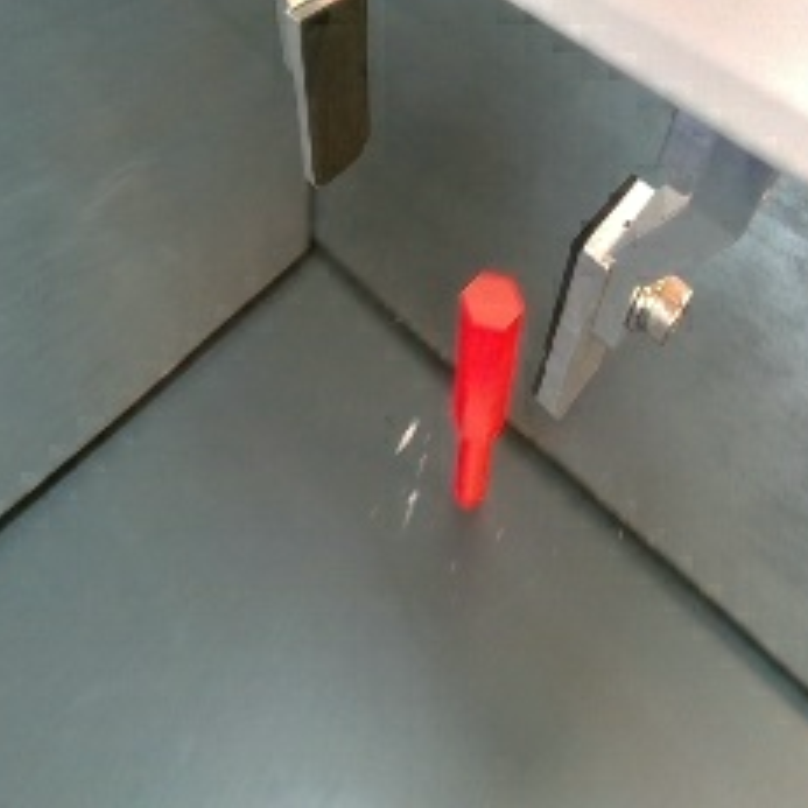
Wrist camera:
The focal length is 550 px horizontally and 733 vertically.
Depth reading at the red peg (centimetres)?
19.6
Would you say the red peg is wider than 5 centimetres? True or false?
False
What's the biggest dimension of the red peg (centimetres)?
10.1
